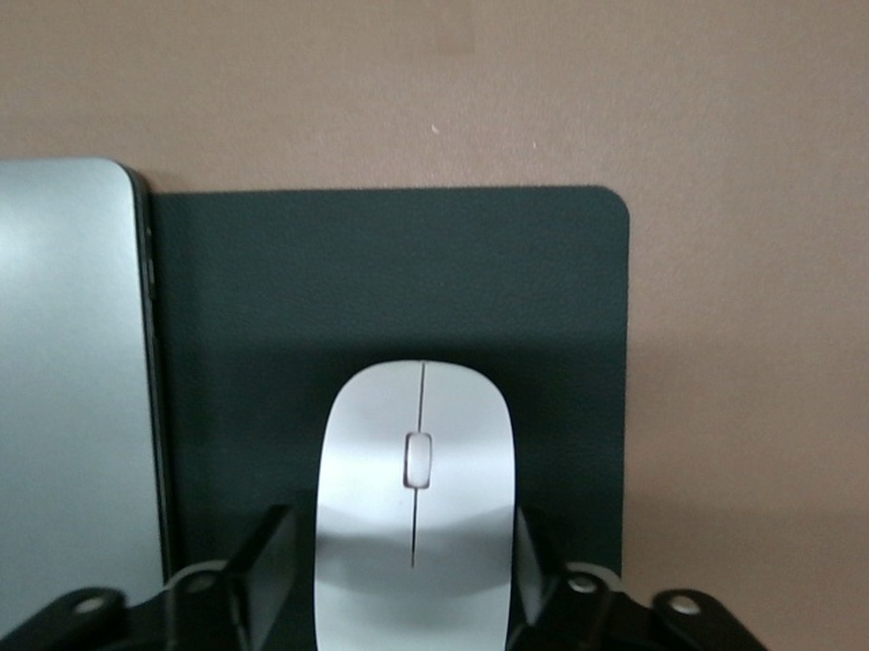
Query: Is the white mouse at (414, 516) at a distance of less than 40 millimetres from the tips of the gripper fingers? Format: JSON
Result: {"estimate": true}
